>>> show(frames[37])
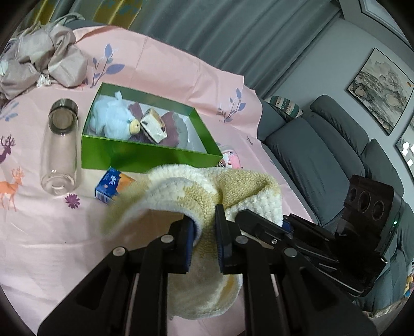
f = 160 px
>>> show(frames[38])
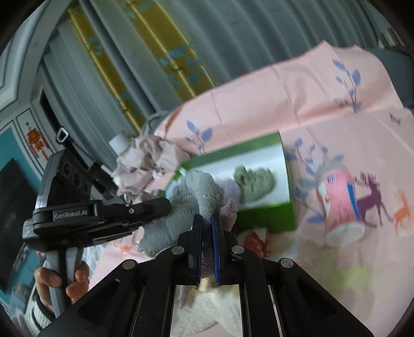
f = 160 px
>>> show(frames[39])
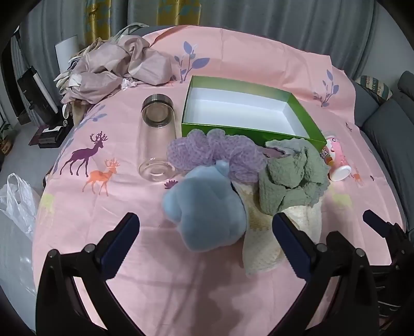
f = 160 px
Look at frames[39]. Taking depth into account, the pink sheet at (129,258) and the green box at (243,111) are 14.9 inches apart.
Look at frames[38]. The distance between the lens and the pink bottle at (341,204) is 5.3 inches.
